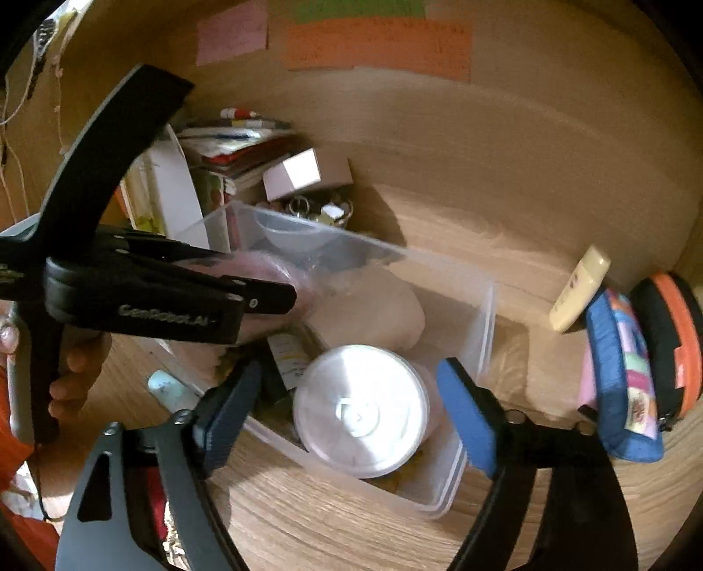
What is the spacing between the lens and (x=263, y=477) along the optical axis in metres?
0.144

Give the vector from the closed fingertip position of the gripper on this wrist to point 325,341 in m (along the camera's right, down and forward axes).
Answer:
(-0.015, -0.006, 0.036)

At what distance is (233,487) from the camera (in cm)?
13.5

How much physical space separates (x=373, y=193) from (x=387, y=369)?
239mm

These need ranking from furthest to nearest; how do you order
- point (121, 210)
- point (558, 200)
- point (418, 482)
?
point (121, 210)
point (558, 200)
point (418, 482)

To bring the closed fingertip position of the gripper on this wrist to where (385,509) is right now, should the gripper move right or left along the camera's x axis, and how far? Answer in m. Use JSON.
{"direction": "right", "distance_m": 0.023}

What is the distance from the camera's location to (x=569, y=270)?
235 mm

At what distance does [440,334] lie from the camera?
0.228 metres

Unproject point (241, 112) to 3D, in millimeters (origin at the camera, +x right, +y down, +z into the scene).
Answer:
(-140, -239, 282)

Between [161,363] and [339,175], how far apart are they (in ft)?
0.855

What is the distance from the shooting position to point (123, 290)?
0.221ft

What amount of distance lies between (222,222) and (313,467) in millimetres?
235

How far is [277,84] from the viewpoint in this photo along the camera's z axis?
25.4 cm

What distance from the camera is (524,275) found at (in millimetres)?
271

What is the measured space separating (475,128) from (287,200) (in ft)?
0.685

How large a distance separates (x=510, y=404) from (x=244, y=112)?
437 millimetres

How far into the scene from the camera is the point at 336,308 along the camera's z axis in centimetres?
18.1

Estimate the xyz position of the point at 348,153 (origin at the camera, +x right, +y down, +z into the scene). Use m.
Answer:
(0.002, -0.160, 0.284)

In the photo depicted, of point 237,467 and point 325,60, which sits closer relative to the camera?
point 237,467

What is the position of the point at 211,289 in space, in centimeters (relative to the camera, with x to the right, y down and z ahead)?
(-5.4, -0.1, 9.8)

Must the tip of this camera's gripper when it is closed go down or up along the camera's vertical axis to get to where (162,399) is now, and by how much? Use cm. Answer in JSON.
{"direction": "down", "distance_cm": 4.7}

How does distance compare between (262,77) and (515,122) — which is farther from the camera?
(262,77)

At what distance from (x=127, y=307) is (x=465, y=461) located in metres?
0.146

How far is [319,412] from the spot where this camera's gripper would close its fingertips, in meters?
0.027

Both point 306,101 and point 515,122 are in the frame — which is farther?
point 306,101

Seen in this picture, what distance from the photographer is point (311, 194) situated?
0.273 meters

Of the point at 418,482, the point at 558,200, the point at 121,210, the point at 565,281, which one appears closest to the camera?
the point at 418,482
